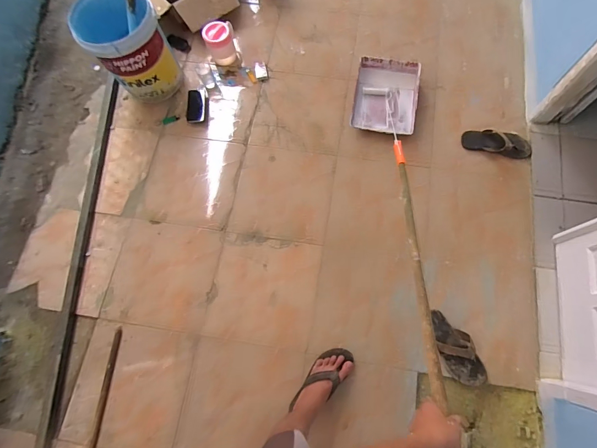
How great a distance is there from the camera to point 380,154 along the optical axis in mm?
1463

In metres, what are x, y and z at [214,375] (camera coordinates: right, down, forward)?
(-0.298, 0.544, 1.300)

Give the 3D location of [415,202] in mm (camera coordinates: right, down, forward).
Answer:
(486, -88, 1411)

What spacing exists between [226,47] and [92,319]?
130.3 centimetres

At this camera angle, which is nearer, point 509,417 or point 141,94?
point 509,417

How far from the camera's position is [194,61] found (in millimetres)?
1769

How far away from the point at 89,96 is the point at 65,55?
0.325m

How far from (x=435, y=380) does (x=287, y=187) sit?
3.232 feet

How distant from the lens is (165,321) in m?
1.387

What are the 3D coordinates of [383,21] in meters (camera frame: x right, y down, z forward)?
(0.427, -1.011, 1.682)

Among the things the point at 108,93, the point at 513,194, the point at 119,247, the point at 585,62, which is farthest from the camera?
the point at 108,93

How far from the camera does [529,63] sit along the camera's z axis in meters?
1.510

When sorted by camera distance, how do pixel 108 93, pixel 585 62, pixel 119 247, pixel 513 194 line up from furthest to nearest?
pixel 108 93
pixel 119 247
pixel 513 194
pixel 585 62

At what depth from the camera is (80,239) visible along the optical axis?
4.900 feet

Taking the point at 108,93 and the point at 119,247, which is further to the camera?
the point at 108,93

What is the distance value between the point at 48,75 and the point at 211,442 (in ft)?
6.101

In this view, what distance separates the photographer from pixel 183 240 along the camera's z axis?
1.485m

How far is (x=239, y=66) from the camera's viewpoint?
1711 mm

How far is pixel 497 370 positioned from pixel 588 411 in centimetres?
27.6

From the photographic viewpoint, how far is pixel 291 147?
5.108ft

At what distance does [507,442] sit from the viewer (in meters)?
1.168

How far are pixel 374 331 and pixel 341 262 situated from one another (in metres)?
0.284

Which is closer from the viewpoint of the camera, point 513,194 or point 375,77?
point 513,194
